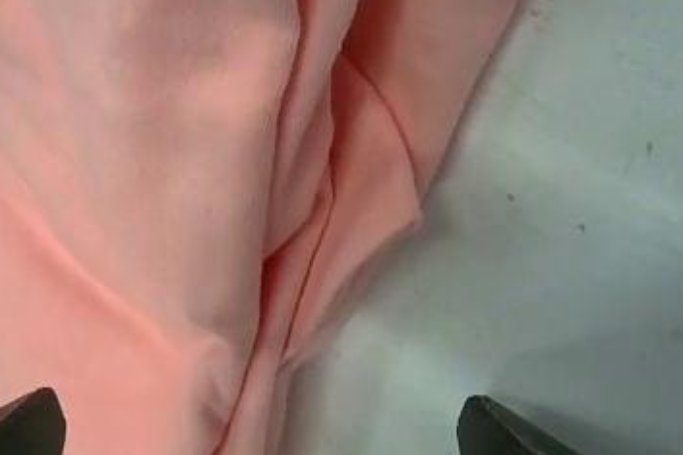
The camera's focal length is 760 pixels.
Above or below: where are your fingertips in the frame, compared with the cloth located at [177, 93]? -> The fingertips appear below the cloth located at [177, 93] in the frame.
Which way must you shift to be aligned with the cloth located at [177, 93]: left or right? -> Left!
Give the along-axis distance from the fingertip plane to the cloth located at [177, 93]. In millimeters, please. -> The cloth located at [177, 93] is 34 mm ahead.
